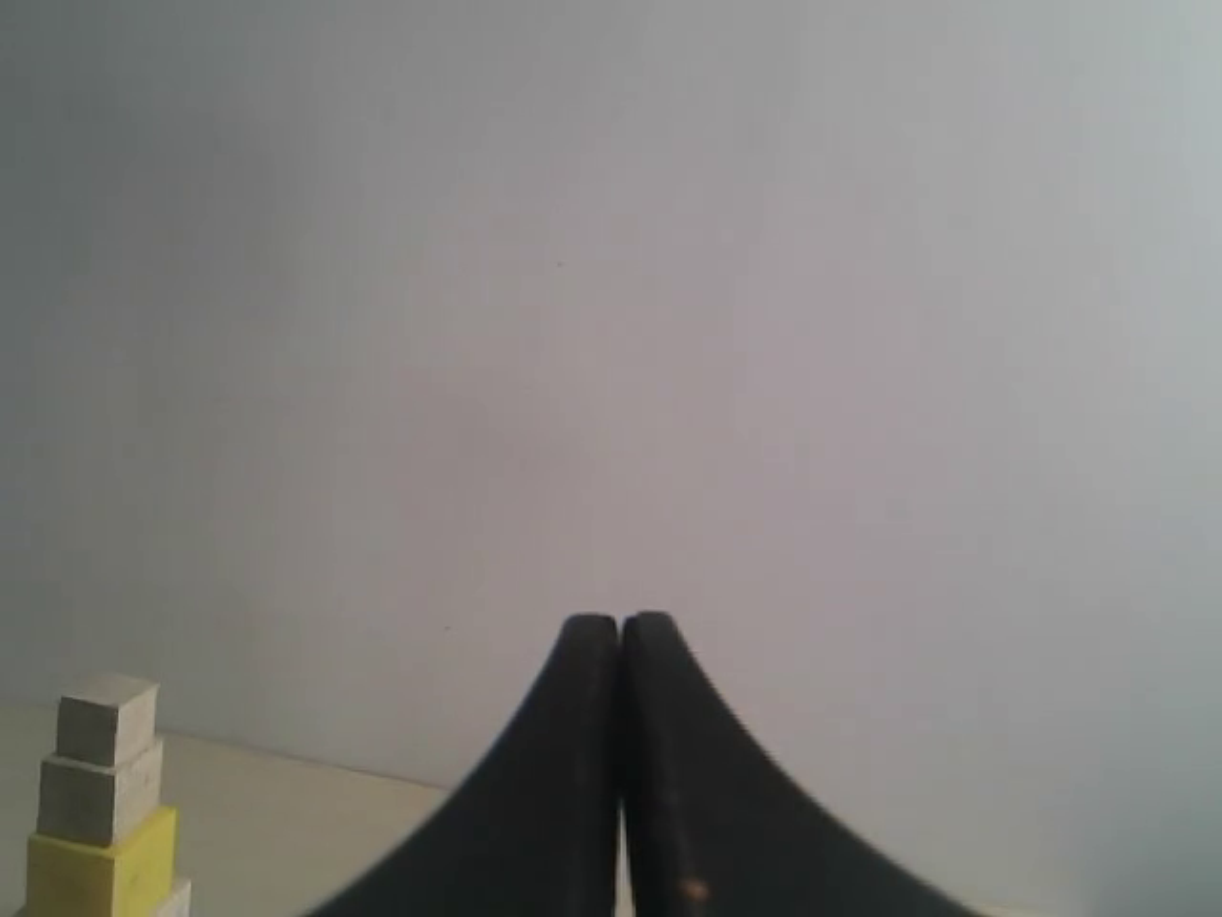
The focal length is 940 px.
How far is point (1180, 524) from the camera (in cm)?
83.2
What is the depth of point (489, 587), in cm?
92.3
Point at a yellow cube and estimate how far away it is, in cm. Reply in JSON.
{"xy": [73, 879], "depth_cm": 57.1}
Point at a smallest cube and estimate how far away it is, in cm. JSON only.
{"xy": [107, 717], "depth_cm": 57.9}
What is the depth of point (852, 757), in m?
0.89
